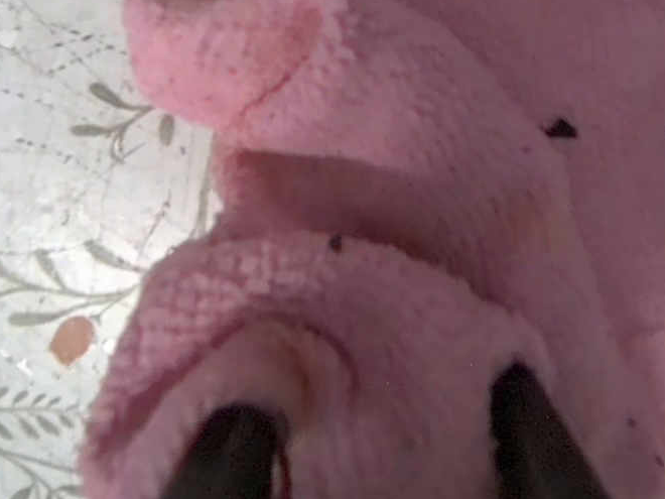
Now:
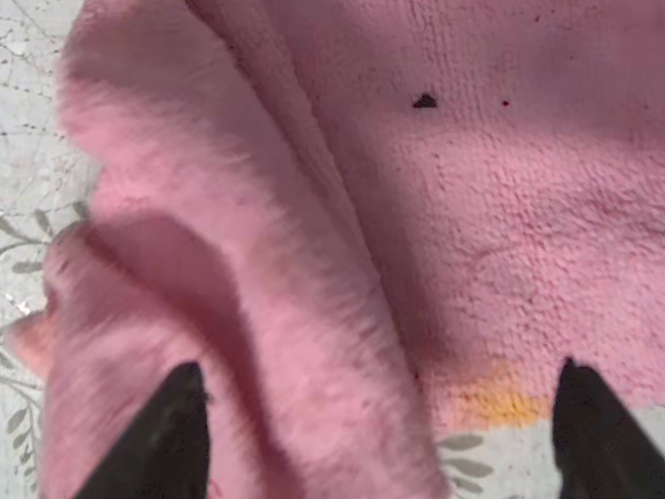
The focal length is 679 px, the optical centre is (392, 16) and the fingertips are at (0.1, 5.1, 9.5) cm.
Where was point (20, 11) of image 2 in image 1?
out of view
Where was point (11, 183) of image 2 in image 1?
[3, 214]
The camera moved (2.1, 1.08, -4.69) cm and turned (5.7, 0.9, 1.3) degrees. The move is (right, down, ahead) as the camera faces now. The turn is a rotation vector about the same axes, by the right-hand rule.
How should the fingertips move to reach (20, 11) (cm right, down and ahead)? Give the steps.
Same point in image 1: out of view, so can't triangulate
Estimated depth ~ 17.3 cm
Right of the camera = (x - centre x) * depth / focal length = (20 - 392) * 17.3 / 679 = -9.5 cm
Down from the camera = (y - centre y) * depth / focal length = (11 - 16) * 17.3 / 679 = -0.1 cm
From the fingertips = (right, down, depth) - fingertips = (-9.5, -0.1, 17.3) - (0.1, 5.1, 9.5) = (-9.6, -5.2, 7.8) cm
If I closed now, would that point be between the fingertips? no
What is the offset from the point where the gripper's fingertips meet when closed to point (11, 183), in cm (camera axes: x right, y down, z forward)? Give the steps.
Same point in image 1: (3, 214)
Lens distortion: small
With the camera's turn undone = (3, 214) rotated by (-5.7, -0.9, -1.3) degrees = (-20, 301)
Parallax in y = 301 - 183 = 118 px
Pixels from centre = 301 - 16 = 285 px
Depth = (focal length * move down - pixels from centre * move ahead) / parallax = (679 * 1.08 - 285 * (-4.69)) / 118 = (733.32 - (-1336.65)) / 118 = 2069.97 / 118 = 17.5 cm
Right of the camera ~ -9.8 cm
Down from the camera ~ 4.0 cm
From the fingertips = (right, down, depth) - fingertips = (-9.8, 4.0, 17.5) - (0.1, 5.1, 9.5) = (-9.9, -1.1, 8.0) cm
If I closed now, would that point be between the fingertips? no
